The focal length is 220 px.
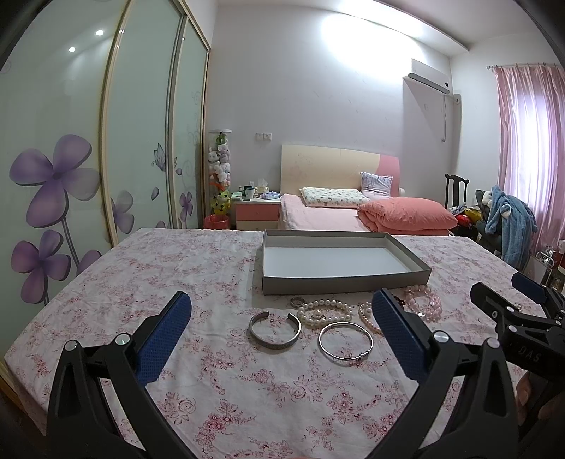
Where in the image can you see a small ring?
(297, 301)

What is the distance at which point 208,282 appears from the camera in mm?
360

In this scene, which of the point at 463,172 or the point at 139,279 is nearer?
the point at 139,279

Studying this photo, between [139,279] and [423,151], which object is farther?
[423,151]

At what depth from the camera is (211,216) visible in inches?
86.15

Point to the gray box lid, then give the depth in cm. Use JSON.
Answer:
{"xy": [344, 282], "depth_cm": 33.9}

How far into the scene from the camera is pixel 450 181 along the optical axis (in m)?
2.171

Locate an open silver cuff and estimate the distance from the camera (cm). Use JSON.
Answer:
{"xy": [274, 330], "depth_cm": 26.6}

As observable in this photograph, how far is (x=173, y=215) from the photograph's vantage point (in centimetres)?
159.0

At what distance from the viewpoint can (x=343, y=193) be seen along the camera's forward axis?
220.5 centimetres

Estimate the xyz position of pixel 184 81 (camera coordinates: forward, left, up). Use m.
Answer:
(1.443, 0.849, 1.294)

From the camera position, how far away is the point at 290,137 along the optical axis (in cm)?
227.9

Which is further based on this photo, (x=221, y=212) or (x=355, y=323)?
(x=221, y=212)

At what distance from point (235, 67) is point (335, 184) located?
181.8 cm

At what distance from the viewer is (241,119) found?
7.134 ft

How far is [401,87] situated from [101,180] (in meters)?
3.229

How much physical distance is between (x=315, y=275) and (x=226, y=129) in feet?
6.853

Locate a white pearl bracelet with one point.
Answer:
(325, 311)

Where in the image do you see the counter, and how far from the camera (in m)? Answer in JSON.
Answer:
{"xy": [177, 268], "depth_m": 0.390}

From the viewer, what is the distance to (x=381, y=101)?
217.4cm

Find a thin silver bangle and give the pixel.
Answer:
(345, 340)

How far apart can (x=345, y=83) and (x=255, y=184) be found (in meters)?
1.654

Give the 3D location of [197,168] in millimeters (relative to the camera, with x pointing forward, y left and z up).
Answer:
(2126, 897, 651)
